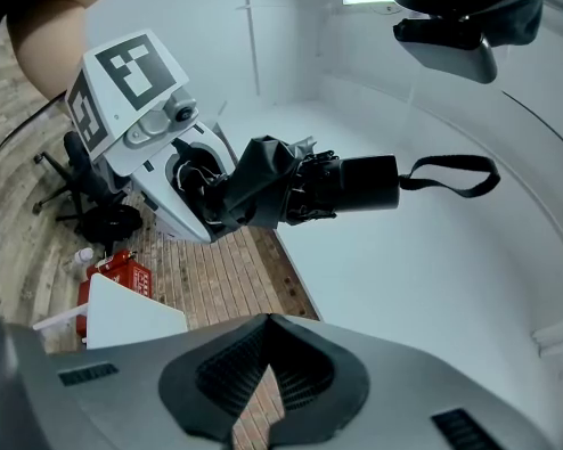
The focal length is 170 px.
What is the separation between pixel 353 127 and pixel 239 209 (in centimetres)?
221.0

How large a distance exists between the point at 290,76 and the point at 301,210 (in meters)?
2.898

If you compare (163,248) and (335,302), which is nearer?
(335,302)

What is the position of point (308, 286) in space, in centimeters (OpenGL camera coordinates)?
(12.8, -28.9, -78.2)

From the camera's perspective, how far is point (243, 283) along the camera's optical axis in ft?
3.060

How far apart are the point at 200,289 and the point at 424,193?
68.20 inches

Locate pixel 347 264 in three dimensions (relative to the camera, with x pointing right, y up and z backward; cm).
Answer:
(33.3, -20.1, -84.0)

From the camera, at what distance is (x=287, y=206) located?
0.120 meters

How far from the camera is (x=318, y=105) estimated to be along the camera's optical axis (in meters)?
2.280

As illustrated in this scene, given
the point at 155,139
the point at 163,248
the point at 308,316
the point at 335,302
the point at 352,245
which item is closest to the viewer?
the point at 155,139

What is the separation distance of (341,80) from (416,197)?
191.0 centimetres

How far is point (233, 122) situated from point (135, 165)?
7.641ft

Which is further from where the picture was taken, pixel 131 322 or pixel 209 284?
pixel 209 284

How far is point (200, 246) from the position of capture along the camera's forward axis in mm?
1077

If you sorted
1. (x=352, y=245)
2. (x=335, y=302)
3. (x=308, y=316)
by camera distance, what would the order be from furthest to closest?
(x=352, y=245) > (x=308, y=316) > (x=335, y=302)

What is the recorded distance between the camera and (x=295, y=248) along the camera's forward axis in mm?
902

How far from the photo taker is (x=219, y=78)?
1.722 metres

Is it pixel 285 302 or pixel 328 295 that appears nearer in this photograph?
pixel 328 295

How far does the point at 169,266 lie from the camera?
986mm

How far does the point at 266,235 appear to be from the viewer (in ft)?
3.681

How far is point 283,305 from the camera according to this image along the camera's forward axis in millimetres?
856

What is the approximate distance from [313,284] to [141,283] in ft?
3.210

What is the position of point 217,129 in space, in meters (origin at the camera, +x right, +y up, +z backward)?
(-0.839, 1.280, -2.038)
